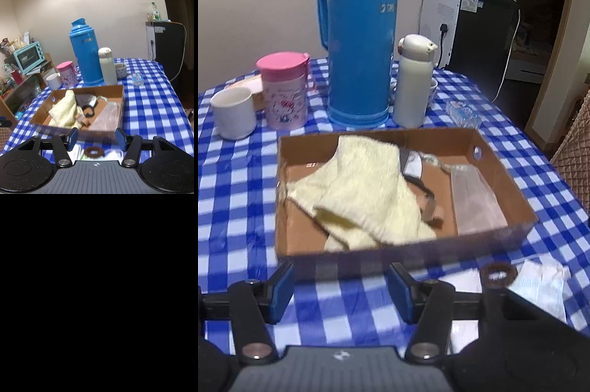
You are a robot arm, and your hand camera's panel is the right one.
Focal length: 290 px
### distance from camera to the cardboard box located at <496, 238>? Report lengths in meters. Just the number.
0.354

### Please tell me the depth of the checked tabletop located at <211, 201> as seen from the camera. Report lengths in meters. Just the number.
0.373

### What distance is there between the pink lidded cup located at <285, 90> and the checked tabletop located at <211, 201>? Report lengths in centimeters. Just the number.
23.5

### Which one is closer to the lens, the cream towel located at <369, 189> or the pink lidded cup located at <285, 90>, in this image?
cream towel

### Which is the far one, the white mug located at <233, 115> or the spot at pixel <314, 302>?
white mug located at <233, 115>

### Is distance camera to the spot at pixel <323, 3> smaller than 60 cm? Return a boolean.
True

